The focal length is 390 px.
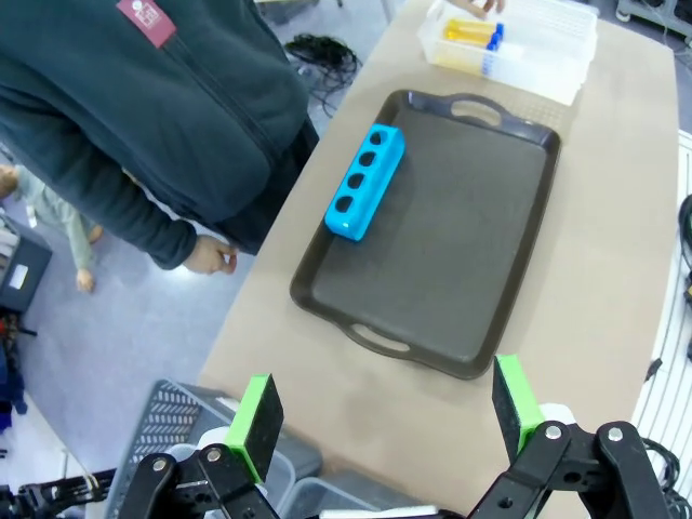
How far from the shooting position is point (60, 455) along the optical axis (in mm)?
1636

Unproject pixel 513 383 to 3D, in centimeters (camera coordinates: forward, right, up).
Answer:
(11.3, 5.2, -3.7)

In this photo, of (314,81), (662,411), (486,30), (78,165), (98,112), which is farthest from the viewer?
(314,81)

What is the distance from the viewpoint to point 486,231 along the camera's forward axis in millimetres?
519

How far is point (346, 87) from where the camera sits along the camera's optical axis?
1.780 meters

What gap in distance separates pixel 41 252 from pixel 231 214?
7.622ft

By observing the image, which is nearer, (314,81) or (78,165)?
(78,165)

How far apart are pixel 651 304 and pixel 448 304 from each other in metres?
0.299

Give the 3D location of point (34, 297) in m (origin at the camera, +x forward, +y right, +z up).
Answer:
(2.078, -2.160, -0.221)

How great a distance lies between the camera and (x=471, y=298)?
49.8 cm

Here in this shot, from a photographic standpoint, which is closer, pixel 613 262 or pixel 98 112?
pixel 98 112

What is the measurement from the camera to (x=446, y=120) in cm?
59.1

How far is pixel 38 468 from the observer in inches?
65.04

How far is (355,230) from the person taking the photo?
535 millimetres

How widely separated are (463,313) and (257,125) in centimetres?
42.0

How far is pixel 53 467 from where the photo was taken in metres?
1.627

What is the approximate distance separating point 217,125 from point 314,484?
488 mm

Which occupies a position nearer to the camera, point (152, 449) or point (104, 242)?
point (152, 449)

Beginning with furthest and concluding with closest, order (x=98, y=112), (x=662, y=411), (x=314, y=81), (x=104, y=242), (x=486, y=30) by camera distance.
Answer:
1. (x=104, y=242)
2. (x=314, y=81)
3. (x=486, y=30)
4. (x=662, y=411)
5. (x=98, y=112)

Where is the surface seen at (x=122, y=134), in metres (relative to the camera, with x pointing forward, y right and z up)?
(0.433, -0.293, 0.170)

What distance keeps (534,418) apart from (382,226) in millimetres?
476

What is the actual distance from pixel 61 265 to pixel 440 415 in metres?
2.571

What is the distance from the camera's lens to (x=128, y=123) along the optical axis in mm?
426
